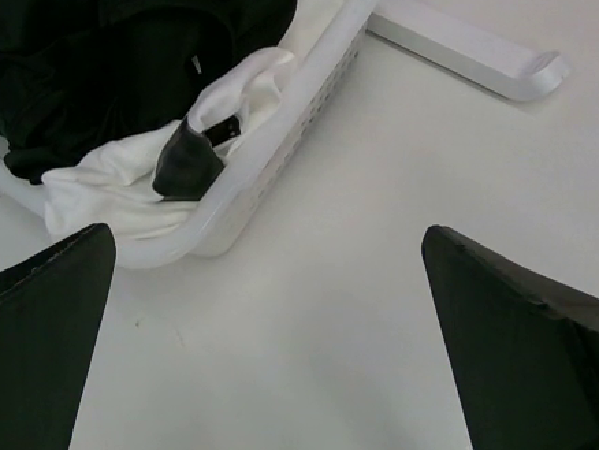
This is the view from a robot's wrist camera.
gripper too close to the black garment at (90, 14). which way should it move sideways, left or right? Right
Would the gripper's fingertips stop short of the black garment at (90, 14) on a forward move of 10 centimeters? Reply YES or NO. YES
